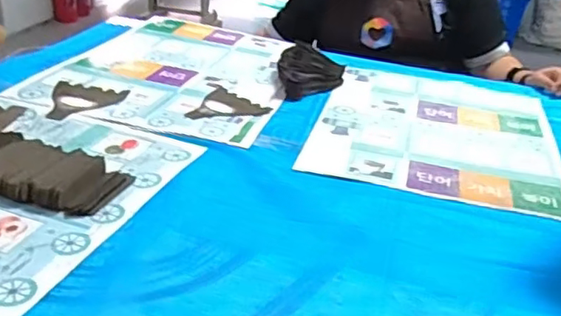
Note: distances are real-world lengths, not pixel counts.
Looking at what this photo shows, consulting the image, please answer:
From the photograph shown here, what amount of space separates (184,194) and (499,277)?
37.7 cm

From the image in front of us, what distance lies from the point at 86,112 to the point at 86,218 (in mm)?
280

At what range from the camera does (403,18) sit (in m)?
1.328

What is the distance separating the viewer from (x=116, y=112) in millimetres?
896

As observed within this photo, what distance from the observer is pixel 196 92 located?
3.252 ft

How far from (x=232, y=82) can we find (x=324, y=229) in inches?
18.05

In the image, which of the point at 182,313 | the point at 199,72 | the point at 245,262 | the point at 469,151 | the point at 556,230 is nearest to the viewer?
the point at 182,313

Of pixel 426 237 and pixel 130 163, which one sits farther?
pixel 130 163

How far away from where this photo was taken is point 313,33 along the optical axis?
1.547 meters

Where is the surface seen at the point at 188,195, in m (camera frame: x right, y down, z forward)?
(-0.113, 0.046, 0.715)

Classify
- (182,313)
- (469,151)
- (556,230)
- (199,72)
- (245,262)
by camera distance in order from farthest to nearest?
1. (199,72)
2. (469,151)
3. (556,230)
4. (245,262)
5. (182,313)

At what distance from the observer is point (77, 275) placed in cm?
58.0

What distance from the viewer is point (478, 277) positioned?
0.612 metres

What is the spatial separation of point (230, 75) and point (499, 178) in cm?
51.8

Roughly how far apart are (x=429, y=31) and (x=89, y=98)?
0.765m

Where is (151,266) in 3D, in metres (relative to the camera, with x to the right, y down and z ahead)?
(-0.133, 0.112, 0.597)

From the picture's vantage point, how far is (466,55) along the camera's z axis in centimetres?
135.4

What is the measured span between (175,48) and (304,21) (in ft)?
1.558

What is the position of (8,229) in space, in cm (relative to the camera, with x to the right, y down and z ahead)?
(-29.5, 7.8, 63.6)

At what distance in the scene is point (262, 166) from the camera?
79.6 cm

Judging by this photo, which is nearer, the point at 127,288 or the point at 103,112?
the point at 127,288

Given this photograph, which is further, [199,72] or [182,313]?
[199,72]

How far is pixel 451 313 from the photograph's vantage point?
0.564m
